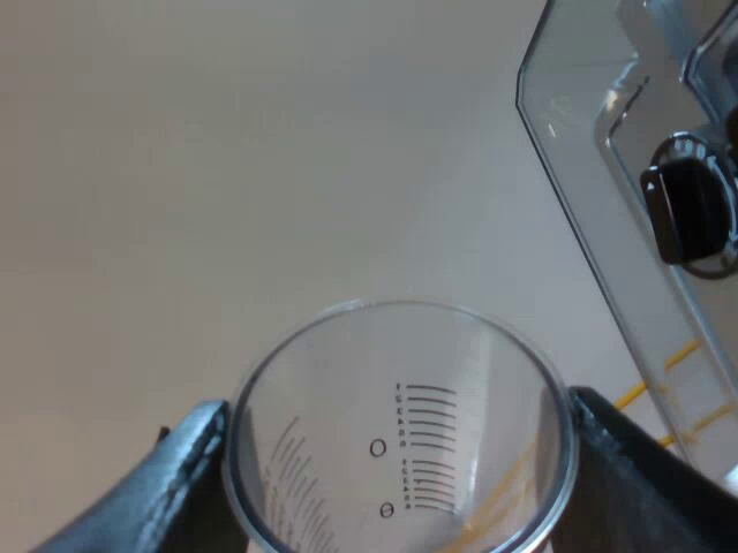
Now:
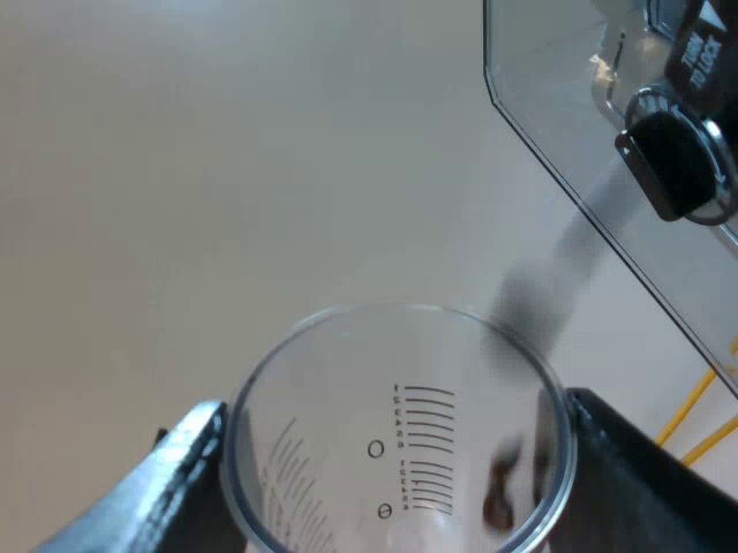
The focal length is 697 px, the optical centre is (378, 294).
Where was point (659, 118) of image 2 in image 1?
[689, 164]
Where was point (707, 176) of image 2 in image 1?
[719, 230]
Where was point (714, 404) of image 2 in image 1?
hidden
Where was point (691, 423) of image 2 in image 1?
hidden
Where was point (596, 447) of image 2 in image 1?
on the gripper
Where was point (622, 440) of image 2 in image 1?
on the gripper
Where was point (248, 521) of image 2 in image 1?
on the gripper
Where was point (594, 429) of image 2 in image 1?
on the gripper
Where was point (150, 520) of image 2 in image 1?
on the gripper
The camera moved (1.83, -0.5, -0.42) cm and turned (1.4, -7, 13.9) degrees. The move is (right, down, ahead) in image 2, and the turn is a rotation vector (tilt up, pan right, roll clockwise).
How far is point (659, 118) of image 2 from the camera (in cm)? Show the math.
Match in image 1: (689, 164)
Lens distortion: small
With the camera's turn undone = (689, 164) rotated by (-1.4, 7, -13.9) degrees = (753, 89)
Shift in x = 753 - 659 = 94 px
Pixels from centre = 753 - 378 = 375 px
Depth = (focal length · move right - pixels from centre · move ahead) / shift = (697 · 1.83 - 375 · (-0.42)) / 94 = (1275.51 - (-157.5)) / 94 = 1433.01 / 94 = 15.2 cm
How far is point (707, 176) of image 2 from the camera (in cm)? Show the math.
Match in image 1: (719, 230)
Lens distortion: small
With the camera's turn undone = (719, 230) rotated by (-1.4, 7, -13.9) degrees = (804, 147)
Shift in x = 804 - 707 = 97 px
Pixels from centre = 804 - 378 = 426 px
Depth = (focal length · move right - pixels from centre · move ahead) / shift = (697 · 1.83 - 426 · (-0.42)) / 97 = (1275.51 - (-178.92)) / 97 = 1454.43 / 97 = 15.0 cm
